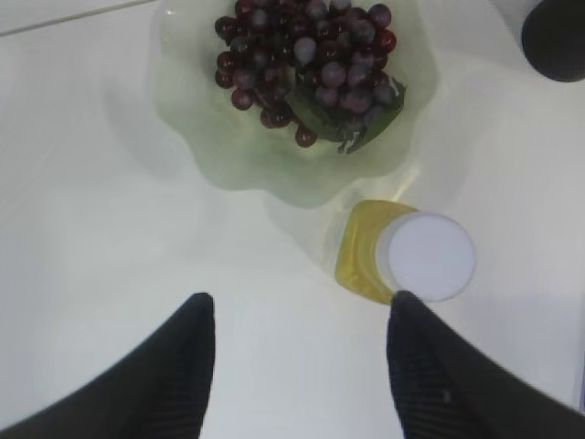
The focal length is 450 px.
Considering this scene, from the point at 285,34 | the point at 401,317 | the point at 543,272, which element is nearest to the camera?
the point at 401,317

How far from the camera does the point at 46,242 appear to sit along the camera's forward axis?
396 mm

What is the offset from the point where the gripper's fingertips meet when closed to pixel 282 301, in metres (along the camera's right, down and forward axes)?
(-0.011, 0.053, 0.273)

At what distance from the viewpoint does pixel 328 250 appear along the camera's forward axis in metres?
0.398

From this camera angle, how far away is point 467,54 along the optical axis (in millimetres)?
419

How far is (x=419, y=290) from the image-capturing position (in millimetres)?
184

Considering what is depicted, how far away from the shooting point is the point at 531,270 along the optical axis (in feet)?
1.306

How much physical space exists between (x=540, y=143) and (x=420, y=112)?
0.367ft

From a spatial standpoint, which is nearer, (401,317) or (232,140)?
(401,317)

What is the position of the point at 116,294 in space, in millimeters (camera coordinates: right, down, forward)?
(-153, 78, 392)

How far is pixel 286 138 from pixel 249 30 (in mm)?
95

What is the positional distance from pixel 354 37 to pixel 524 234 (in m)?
0.228

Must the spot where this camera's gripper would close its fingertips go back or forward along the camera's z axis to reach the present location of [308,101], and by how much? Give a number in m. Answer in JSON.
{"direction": "forward", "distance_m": 0.247}

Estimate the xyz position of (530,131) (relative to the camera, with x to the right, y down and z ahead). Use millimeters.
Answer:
(216, -67, 412)

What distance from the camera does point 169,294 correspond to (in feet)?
1.288

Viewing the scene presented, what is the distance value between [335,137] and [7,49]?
30.8 centimetres

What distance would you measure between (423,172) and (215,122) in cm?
19.3

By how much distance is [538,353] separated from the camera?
39.0 cm

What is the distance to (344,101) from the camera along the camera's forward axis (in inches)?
14.35

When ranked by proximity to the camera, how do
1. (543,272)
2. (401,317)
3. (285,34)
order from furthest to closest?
(543,272)
(285,34)
(401,317)

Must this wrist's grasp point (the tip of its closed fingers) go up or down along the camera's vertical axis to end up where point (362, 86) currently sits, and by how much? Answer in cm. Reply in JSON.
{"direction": "up", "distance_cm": 12.7}

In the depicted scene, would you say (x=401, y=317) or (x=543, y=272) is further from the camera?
(x=543, y=272)

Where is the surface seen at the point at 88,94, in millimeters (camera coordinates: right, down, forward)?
(-184, -99, 409)

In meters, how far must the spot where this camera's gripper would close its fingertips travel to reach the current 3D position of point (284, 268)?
0.277

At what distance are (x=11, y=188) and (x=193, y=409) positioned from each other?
1.249 feet

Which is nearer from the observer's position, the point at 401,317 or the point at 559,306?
the point at 401,317

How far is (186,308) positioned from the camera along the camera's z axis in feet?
0.350
